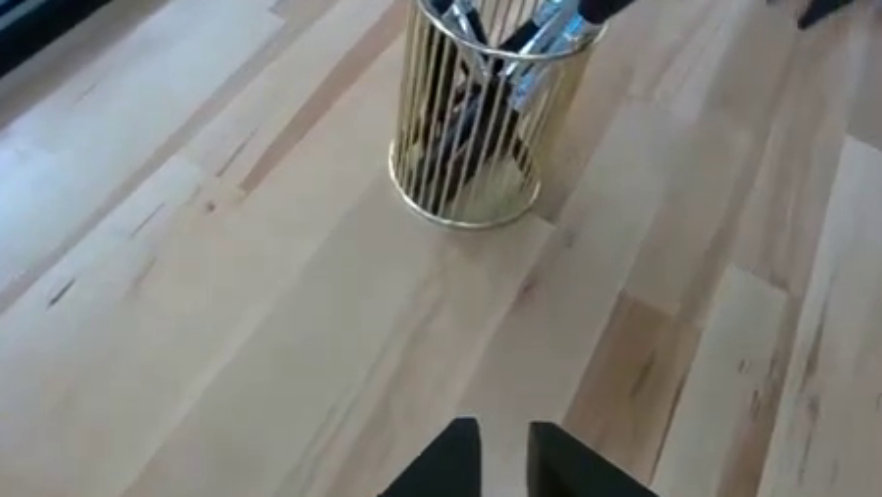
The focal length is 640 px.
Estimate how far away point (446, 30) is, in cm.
22.8
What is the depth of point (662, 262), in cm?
32.2
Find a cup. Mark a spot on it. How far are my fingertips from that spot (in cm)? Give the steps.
Where the fingertips would meet: at (515, 455), depth ≈ 11.0 cm
Cup: at (472, 120), depth ≈ 26.6 cm
Forward = object depth - fingertip depth = 26.6 - 11.0 = 15.6 cm
Right of the fingertips ≈ -0.3 cm
Down from the fingertips ≈ -11.2 cm
Distance = √(forward² + right² + down²) = √(15.6² + (-0.3)² + (-11.2)²) = 19.2 cm
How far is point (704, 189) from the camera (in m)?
0.351
